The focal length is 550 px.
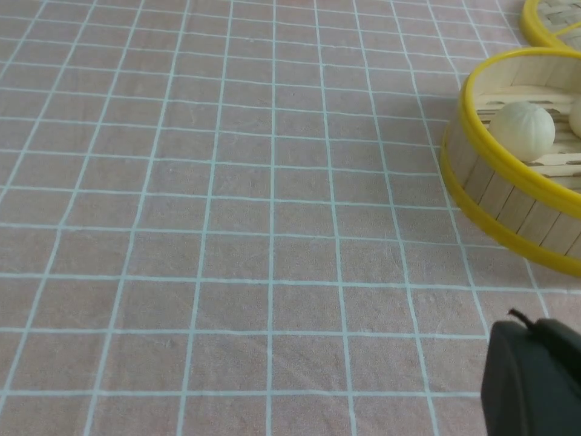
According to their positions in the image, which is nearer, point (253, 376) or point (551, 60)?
point (253, 376)

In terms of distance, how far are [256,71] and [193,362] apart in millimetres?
319

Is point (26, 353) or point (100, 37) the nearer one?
point (26, 353)

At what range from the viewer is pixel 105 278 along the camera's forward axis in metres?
0.365

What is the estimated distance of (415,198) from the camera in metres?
0.443

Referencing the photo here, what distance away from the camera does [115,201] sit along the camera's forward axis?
412 millimetres

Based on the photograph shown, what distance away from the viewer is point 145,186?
0.425 meters

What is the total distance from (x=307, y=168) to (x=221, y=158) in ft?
0.234

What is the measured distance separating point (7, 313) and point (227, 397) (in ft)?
0.478

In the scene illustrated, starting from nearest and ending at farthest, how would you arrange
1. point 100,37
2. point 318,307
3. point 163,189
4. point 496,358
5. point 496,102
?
point 496,358
point 318,307
point 163,189
point 496,102
point 100,37

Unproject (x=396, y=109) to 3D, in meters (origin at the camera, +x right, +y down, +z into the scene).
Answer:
(0.102, -0.104, 0.524)

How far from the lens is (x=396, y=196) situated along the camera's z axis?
0.442 m

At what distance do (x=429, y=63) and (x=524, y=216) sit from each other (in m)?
0.259

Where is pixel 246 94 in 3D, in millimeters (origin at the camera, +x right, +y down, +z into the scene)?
(-42, -117, 520)

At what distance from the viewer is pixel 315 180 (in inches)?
17.55

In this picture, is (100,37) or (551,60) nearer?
(551,60)

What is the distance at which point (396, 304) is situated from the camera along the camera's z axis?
369mm

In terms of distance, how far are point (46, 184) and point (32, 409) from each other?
178 millimetres

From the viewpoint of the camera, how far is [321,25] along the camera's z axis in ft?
2.042

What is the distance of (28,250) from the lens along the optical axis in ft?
1.230

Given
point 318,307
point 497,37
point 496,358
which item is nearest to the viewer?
point 496,358

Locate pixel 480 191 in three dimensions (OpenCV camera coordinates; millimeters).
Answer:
(145, -20, 414)

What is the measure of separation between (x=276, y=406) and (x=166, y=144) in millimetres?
243
